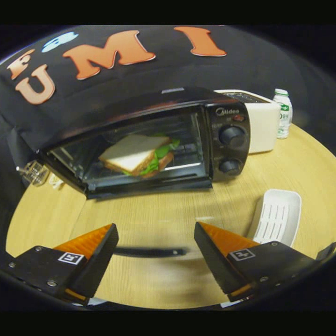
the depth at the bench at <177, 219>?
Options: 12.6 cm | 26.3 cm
26.3 cm
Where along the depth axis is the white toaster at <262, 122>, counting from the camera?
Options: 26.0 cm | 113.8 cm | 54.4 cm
26.0 cm
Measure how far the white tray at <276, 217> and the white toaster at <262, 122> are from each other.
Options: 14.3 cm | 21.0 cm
21.0 cm
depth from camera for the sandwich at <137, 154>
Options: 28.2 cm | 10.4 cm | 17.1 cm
28.2 cm
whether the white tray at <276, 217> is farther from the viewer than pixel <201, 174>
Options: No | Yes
No
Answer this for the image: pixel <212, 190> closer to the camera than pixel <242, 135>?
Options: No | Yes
No
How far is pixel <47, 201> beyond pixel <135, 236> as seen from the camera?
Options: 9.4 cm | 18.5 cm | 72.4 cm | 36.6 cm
18.5 cm
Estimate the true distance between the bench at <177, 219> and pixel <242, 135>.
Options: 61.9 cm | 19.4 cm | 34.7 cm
19.4 cm
